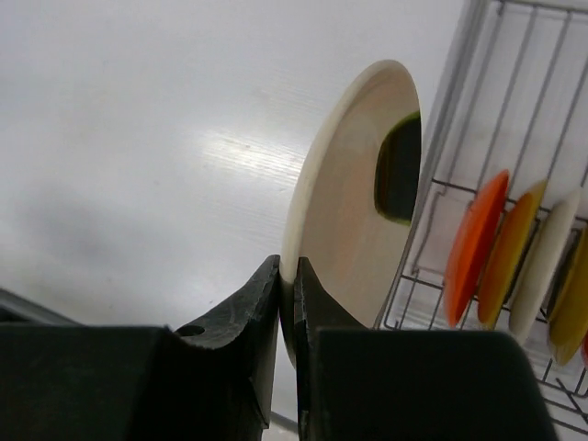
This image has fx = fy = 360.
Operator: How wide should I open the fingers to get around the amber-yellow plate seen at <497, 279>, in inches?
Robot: 0.8 in
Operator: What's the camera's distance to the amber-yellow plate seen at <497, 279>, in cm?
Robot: 27.5 cm
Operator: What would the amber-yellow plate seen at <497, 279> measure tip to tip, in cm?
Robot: 11.7 cm
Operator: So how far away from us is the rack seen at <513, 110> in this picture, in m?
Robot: 0.381 m
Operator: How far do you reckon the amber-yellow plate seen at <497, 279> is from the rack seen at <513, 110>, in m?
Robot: 0.208 m
